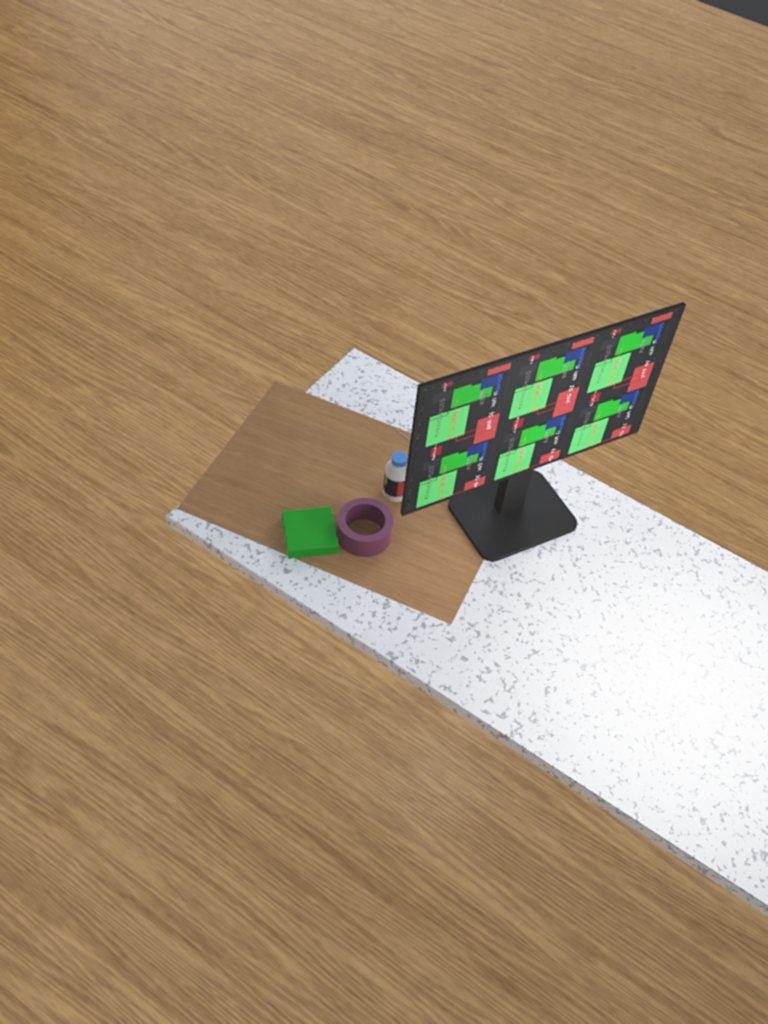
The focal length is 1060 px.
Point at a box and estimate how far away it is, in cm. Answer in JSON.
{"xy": [310, 532], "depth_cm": 200.2}
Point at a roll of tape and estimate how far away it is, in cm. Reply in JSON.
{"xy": [366, 513], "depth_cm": 204.8}
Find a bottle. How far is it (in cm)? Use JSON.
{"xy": [395, 477], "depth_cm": 204.0}
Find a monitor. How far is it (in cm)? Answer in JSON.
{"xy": [530, 428], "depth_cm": 188.4}
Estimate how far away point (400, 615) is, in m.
1.930
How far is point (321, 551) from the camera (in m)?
1.990
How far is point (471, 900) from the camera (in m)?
2.540
